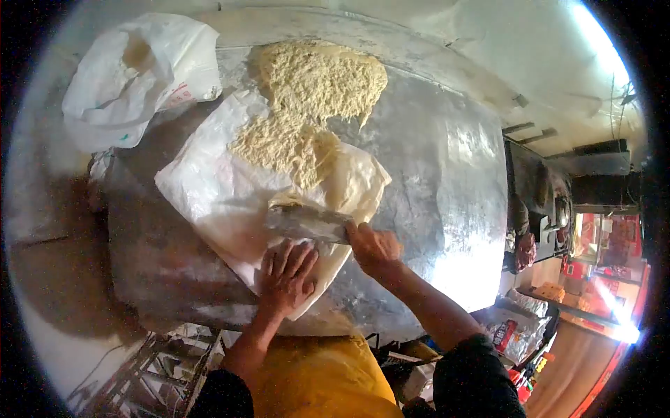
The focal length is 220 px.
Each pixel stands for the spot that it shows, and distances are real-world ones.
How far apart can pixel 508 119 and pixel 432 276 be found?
0.78m

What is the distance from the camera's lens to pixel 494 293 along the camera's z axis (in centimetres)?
60.3

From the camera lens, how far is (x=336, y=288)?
49.4 centimetres

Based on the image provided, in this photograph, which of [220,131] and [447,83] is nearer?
[220,131]

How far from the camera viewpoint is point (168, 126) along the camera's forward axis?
1.381ft

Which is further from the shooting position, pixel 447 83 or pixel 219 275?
pixel 447 83

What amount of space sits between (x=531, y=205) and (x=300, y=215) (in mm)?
1228

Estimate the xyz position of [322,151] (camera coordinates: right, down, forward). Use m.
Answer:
(-0.015, -0.141, 0.483)

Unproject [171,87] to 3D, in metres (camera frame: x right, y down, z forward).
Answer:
(-0.353, -0.280, 0.317)

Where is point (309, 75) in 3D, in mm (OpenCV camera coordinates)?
(-50, -335, 446)

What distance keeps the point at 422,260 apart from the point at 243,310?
0.49 m

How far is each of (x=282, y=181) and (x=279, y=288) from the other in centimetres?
24.0

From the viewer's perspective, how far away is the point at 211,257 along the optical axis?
444mm

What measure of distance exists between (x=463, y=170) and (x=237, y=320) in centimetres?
77.7

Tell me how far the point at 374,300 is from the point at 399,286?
107.3cm

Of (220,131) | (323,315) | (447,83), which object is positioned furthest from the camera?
(447,83)

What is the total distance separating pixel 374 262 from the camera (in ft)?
1.25

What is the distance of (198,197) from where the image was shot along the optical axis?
382 millimetres

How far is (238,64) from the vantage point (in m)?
0.45

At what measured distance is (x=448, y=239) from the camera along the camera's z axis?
55.7cm

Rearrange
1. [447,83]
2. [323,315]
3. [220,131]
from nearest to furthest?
[220,131], [323,315], [447,83]

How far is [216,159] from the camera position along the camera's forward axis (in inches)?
16.59
